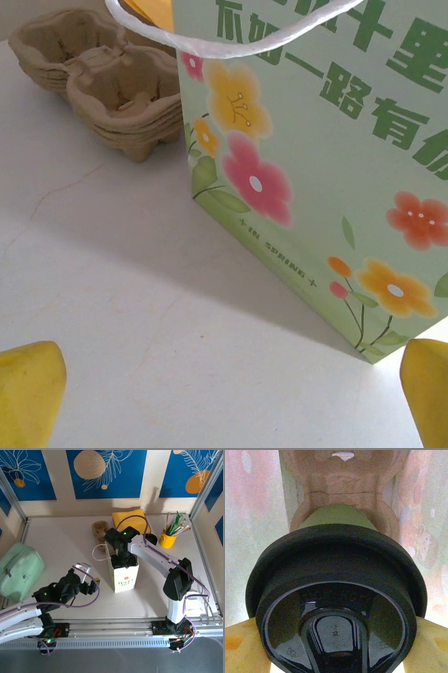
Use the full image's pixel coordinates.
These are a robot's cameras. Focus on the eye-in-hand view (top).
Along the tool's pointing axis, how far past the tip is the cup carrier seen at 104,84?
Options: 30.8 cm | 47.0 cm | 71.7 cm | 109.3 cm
30.8 cm
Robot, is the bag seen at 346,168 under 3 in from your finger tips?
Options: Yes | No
No
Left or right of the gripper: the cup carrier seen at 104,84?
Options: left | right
left
